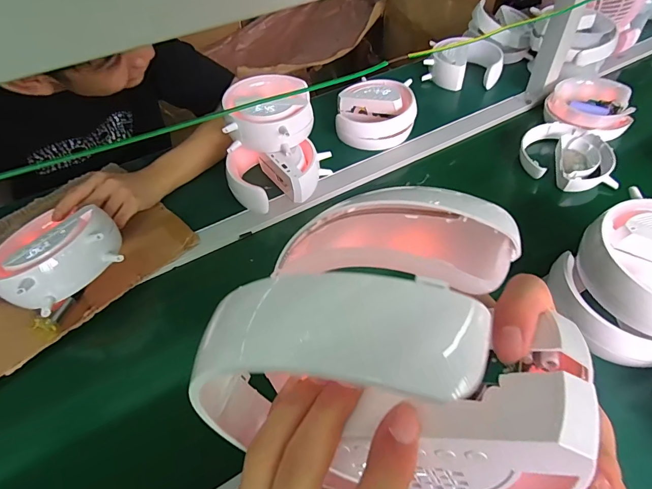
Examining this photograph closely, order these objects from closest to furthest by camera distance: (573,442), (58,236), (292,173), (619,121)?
(573,442)
(58,236)
(292,173)
(619,121)

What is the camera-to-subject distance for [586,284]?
428 mm

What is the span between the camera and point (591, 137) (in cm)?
65.9

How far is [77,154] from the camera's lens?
2.370 feet

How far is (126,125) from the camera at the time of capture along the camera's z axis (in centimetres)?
74.7

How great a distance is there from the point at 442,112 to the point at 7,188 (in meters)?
0.930

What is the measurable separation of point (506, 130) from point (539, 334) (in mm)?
695

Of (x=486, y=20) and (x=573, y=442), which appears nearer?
(x=573, y=442)

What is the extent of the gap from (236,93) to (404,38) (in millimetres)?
868

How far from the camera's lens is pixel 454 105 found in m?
0.833

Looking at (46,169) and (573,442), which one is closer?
(573,442)

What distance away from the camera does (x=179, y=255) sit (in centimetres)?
57.5

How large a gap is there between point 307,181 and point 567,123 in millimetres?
508

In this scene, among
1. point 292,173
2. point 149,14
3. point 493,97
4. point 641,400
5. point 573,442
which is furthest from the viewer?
point 149,14

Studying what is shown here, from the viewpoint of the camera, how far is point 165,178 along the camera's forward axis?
0.638 meters

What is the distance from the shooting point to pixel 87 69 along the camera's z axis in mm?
477

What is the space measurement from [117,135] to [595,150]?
2.865 ft

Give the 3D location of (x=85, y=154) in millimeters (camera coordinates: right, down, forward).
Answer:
(-451, -170, 731)

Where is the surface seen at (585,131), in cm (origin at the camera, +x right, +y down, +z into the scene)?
(45.9, -20.1, 66.3)

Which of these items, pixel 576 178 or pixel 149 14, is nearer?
pixel 576 178

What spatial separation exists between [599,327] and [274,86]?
57.7 cm

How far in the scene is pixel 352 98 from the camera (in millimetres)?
722

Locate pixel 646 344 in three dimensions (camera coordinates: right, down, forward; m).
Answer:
(0.335, 0.103, 0.392)
